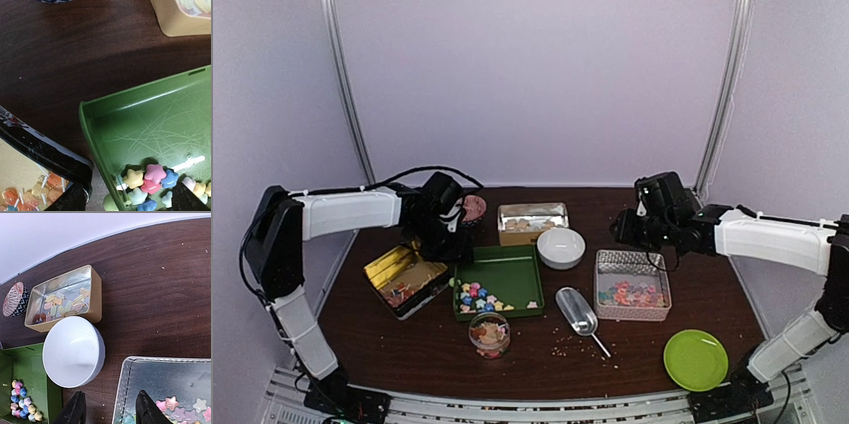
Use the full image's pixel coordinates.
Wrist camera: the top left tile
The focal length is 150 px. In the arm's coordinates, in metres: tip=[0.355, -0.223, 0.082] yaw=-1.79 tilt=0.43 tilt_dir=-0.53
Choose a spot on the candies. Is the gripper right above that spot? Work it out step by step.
Candies: at (154, 172)
Going straight down, the gripper lands at: (120, 160)
Gap right in the picture ≈ 0.035 m
Gap up in the picture ≈ -0.012 m
Picture right, in the arm's axes = (cos(yaw), sin(yaw)) = (cos(-1.79), sin(-1.79)) = (-0.217, -0.976)
Picture up, in the arm's axes = (-sin(yaw), cos(yaw)) = (0.976, -0.217)
Move = gap right * picture right + gap up * picture up = 0.035 * (-0.217, -0.976) + (-0.012) * (0.976, -0.217) = (-0.019, -0.032) m
Target = tip + move = (0.355, -0.223) + (-0.019, -0.032) = (0.336, -0.255) m
Distance to move = sqrt((-0.019)^2 + (-0.032)^2) = 0.037 m
Lined up (within 0.02 m)? 0.037 >= 0.02, so no
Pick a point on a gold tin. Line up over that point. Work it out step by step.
Gold tin: at (6, 168)
Going straight down, the gripper lands at: (120, 160)
Gap right in the picture ≈ -0.146 m
Gap up in the picture ≈ -0.019 m
Picture right, in the arm's axes = (cos(yaw), sin(yaw)) = (cos(-1.79), sin(-1.79)) = (-0.217, -0.976)
Picture up, in the arm's axes = (-sin(yaw), cos(yaw)) = (0.976, -0.217)
Move = gap right * picture right + gap up * picture up = -0.146 * (-0.217, -0.976) + (-0.019) * (0.976, -0.217) = (0.013, 0.147) m
Target = tip + move = (0.355, -0.223) + (0.013, 0.147) = (0.368, -0.076) m
Distance to move = sqrt(0.013^2 + 0.147^2) = 0.148 m
Lined up to begin with (within 0.02 m)? 0.148 >= 0.02, so no
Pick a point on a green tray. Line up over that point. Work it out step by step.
Green tray: at (181, 112)
Going straight down, the gripper lands at: (120, 160)
Gap right in the picture ≈ 0.070 m
Gap up in the picture ≈ 0.052 m
Picture right, in the arm's axes = (cos(yaw), sin(yaw)) = (cos(-1.79), sin(-1.79)) = (-0.217, -0.976)
Picture up, in the arm's axes = (-sin(yaw), cos(yaw)) = (0.976, -0.217)
Move = gap right * picture right + gap up * picture up = 0.070 * (-0.217, -0.976) + 0.052 * (0.976, -0.217) = (0.036, -0.080) m
Target = tip + move = (0.355, -0.223) + (0.036, -0.080) = (0.391, -0.303) m
Distance to move = sqrt(0.036^2 + (-0.080)^2) = 0.088 m
Lined up to begin with (within 0.02 m)? 0.088 >= 0.02, so no
